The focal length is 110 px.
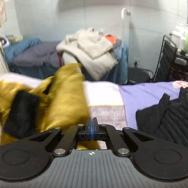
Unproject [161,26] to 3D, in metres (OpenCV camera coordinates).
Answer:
(0.772, -0.756, 0.863)

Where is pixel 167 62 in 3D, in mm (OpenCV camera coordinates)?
(667, -281, 785)

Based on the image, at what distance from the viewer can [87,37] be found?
2.787 feet

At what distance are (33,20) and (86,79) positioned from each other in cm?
185.9

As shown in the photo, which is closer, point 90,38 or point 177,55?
point 177,55

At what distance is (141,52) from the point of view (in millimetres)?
1195

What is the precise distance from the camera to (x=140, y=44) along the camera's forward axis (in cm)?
113.6

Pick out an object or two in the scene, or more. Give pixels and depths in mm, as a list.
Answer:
- black quilted jacket [177, 120]: 279 mm
- bed [105, 114]: 457 mm

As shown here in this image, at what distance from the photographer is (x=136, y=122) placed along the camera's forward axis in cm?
38.6

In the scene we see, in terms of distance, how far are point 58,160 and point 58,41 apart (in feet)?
5.718

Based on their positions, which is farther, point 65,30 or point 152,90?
point 65,30

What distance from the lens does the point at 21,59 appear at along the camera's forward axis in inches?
46.46

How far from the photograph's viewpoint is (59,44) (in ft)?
3.321

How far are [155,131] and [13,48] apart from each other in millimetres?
2052

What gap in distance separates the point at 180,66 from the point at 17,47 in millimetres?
2186

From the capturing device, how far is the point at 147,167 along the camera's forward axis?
0.040 metres

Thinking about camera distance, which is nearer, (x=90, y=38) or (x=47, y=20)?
(x=90, y=38)

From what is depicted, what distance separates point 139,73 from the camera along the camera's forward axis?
3.545 ft
